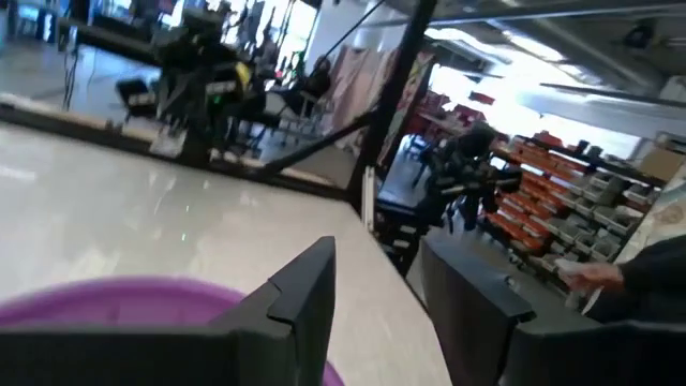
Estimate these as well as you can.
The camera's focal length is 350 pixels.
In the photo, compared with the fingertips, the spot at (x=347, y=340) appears lower.
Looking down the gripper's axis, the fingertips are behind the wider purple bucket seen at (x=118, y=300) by 3.0 cm.
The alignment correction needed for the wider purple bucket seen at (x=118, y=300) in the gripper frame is 11.1 cm to the left and 4.0 cm down.
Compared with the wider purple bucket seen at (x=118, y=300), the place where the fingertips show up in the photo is higher.
